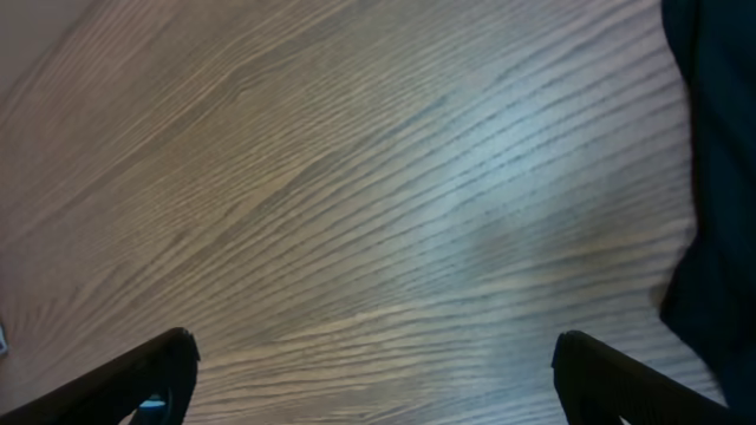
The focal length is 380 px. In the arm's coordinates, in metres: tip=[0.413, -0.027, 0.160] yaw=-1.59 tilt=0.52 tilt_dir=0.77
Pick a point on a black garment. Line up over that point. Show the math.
Black garment: pixel (710, 25)
Where the gripper would land: (473, 246)
Gap right in the image ≈ 0.111 m
Gap up in the image ≈ 0.115 m
Image right, in the arm's axes = (cos(yaw), sin(yaw)) = (cos(-1.59), sin(-1.59)) = (-0.019, -1.000)
Image up, in the arm's axes = (-sin(yaw), cos(yaw)) = (1.000, -0.019)
Move = gap right * image right + gap up * image up = 0.111 * (-0.019, -1.000) + 0.115 * (1.000, -0.019) = (0.113, -0.113) m
Goal = tip + move = (0.413, -0.027) + (0.113, -0.113) = (0.526, -0.140) m
Distance to move = sqrt(0.113^2 + (-0.113)^2) = 0.160 m
Lined up before moving (within 0.02 m)? 0.160 >= 0.02, so no
